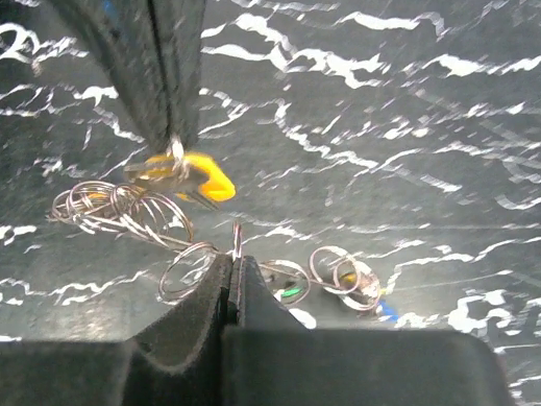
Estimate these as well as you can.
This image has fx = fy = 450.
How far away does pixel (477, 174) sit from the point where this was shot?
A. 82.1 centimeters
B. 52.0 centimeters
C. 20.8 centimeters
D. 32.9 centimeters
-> D
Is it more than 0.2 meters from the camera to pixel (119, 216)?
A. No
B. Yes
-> B
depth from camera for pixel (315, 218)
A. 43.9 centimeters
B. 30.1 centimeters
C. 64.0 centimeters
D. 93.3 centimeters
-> B
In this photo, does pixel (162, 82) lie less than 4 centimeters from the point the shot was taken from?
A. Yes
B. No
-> B
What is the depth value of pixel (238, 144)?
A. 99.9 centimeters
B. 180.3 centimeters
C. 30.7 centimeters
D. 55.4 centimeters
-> C
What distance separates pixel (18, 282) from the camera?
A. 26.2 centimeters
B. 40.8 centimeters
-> A
